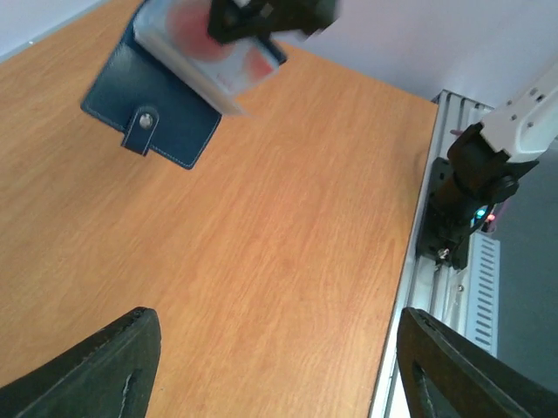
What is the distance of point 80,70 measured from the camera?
22.42 inches

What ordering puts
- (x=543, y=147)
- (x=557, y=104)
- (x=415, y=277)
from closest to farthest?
1. (x=557, y=104)
2. (x=543, y=147)
3. (x=415, y=277)

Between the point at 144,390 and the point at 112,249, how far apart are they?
1.183ft

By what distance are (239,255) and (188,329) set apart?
4.13 inches

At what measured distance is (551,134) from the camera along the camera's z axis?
1.185 ft

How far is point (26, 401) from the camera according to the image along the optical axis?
0.05m

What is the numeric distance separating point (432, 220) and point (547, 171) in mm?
295

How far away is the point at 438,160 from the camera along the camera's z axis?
0.57 metres

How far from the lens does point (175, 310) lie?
380 mm

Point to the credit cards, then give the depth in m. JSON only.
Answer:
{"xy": [234, 59], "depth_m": 0.276}

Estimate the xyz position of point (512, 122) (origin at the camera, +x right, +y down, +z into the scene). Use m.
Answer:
(0.259, -0.092, 0.371)

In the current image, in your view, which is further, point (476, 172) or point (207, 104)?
point (476, 172)

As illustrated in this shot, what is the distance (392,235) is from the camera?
482 mm

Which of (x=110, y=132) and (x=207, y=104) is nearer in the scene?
(x=207, y=104)

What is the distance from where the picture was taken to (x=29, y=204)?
42.3 centimetres

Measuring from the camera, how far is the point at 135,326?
0.08 metres

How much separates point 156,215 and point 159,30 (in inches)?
9.77

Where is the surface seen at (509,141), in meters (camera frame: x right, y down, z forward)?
(0.259, -0.072, 0.375)
